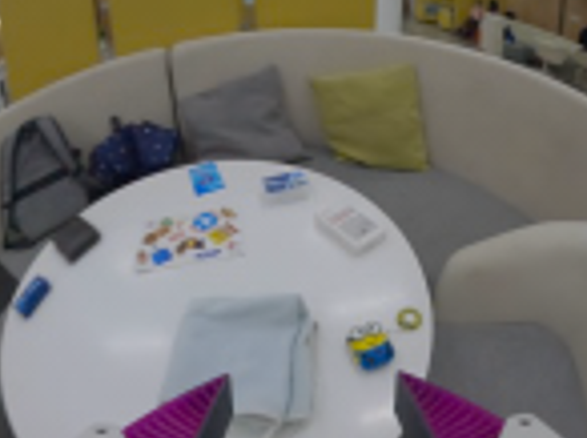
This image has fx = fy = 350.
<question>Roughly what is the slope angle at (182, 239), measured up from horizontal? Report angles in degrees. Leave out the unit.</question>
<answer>3</answer>
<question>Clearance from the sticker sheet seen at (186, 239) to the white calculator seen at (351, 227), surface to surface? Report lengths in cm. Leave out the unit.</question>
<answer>14.0</answer>
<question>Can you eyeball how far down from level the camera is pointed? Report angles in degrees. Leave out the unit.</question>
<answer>39</answer>
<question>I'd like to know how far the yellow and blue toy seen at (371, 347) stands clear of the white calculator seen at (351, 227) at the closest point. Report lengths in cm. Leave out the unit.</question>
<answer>16.3</answer>
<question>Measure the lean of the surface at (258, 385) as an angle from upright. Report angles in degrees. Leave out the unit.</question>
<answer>87</answer>
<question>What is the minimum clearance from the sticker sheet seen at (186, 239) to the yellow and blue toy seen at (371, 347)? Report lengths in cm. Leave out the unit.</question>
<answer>26.1</answer>
